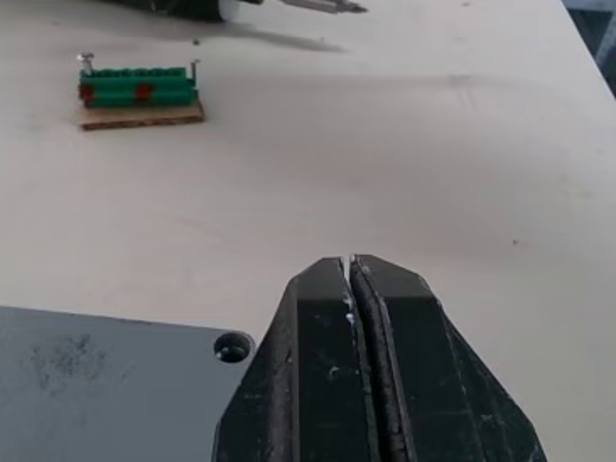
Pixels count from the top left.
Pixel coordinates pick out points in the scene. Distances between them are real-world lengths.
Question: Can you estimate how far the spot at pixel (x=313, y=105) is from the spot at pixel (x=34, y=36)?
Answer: Around 14 centimeters.

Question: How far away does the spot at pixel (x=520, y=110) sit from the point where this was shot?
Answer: Around 30 centimeters.

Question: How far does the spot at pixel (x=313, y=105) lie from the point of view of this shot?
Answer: Around 29 centimeters.

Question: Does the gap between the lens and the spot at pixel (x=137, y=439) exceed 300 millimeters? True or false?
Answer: False.

